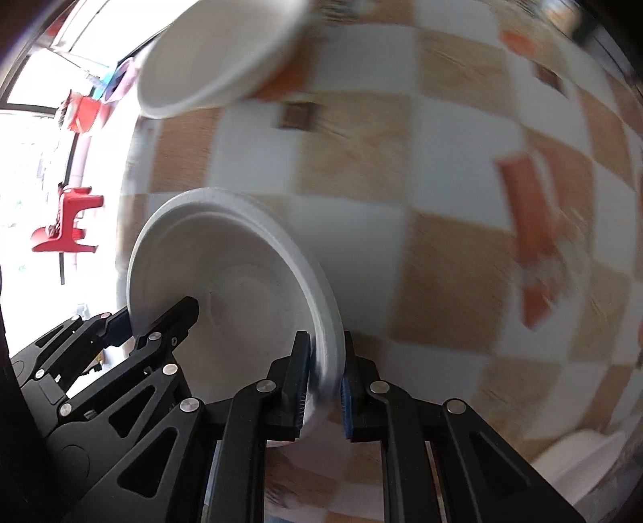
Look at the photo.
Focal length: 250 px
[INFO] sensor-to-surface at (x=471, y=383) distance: 10.9 cm
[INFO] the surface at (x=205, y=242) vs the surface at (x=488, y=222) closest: the surface at (x=488, y=222)
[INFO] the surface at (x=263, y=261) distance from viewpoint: 13.0 cm
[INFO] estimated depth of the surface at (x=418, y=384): 11.8 cm
